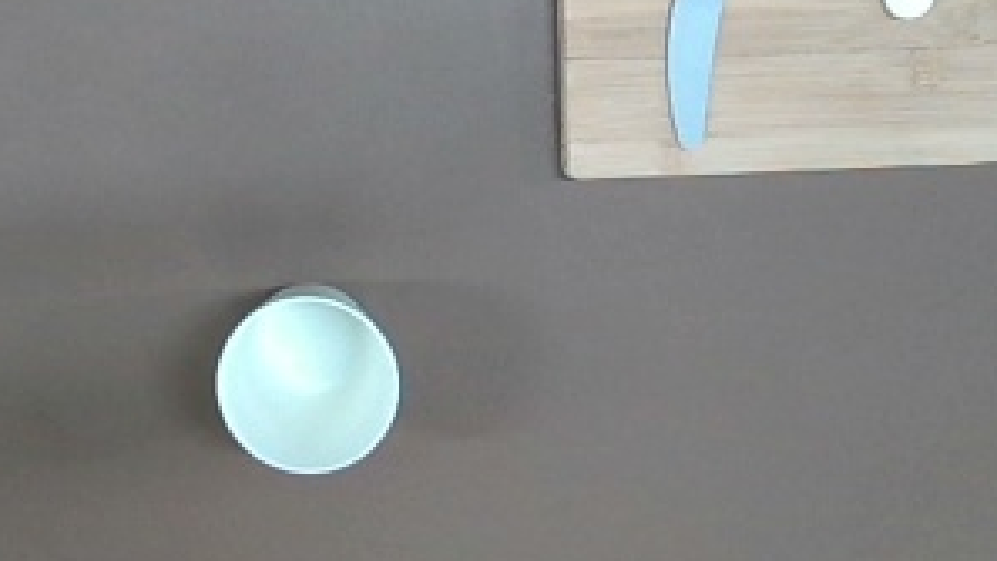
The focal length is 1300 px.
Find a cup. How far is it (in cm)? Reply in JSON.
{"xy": [303, 364], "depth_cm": 60.1}
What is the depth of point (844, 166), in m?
0.610
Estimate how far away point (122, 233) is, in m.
0.617
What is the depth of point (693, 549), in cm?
64.4
